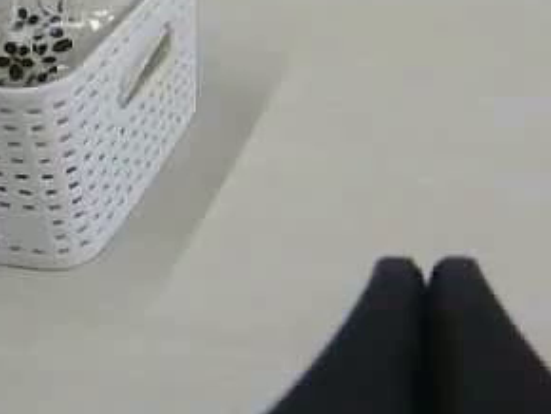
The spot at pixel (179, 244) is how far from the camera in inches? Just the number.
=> 15.7
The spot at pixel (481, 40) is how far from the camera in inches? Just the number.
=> 20.0
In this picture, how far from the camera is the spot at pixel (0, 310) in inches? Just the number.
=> 14.8
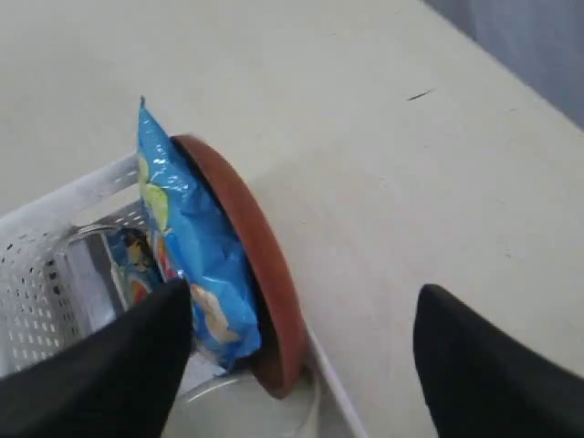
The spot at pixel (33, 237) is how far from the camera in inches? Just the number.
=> 10.5
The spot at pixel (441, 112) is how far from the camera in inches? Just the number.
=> 14.0
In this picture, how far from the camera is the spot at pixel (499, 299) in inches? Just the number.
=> 11.6
